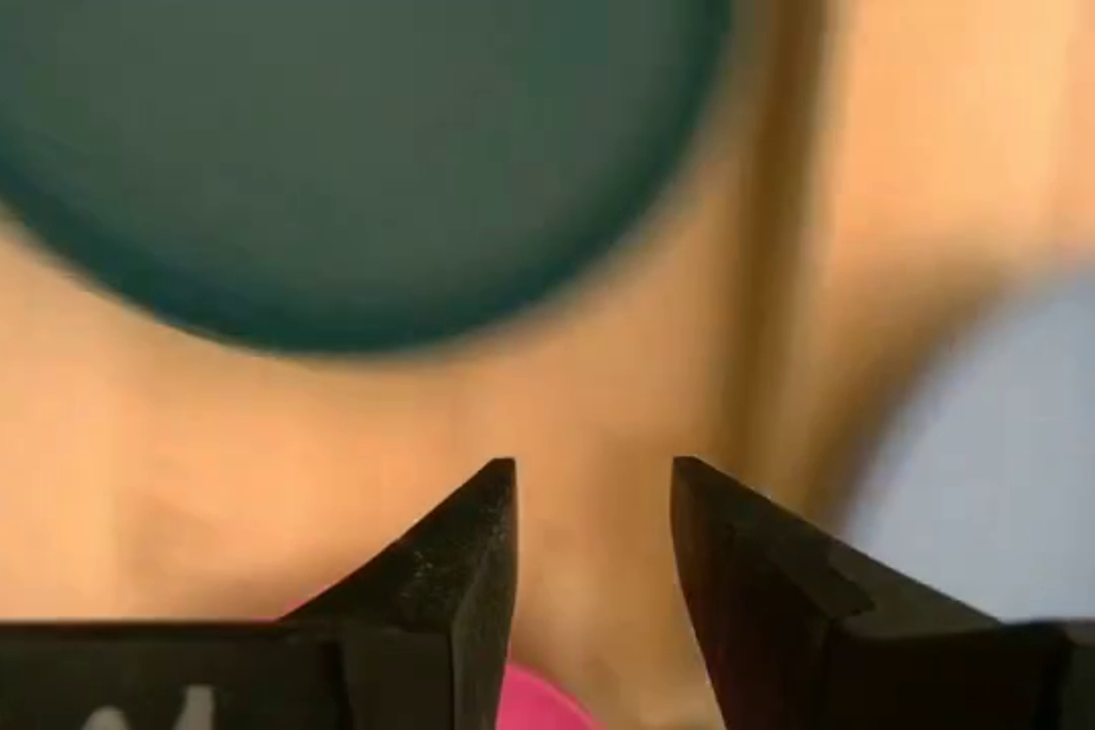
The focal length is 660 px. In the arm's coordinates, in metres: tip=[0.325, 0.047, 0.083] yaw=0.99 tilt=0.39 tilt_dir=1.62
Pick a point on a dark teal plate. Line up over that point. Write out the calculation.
Dark teal plate: pixel (301, 140)
Where the gripper would land: (477, 391)
Error right in the picture ≈ -0.047 m
Error up in the picture ≈ 0.070 m
Picture right, in the arm's axes = (cos(yaw), sin(yaw)) = (cos(0.99), sin(0.99)) = (0.549, 0.836)
Picture up, in the arm's axes = (-sin(yaw), cos(yaw)) = (-0.836, 0.549)
Move = error right × picture right + error up × picture up = -0.047 × (0.549, 0.836) + 0.070 × (-0.836, 0.549) = (-0.084, -0.001) m
Goal = tip + move = (0.325, 0.047) + (-0.084, -0.001) = (0.241, 0.046) m
Length of the move = √((-0.084)² + (-0.001)²) = 0.084 m
Lined up to begin with (within 0.02 m)? 0.084 ≥ 0.02, so no
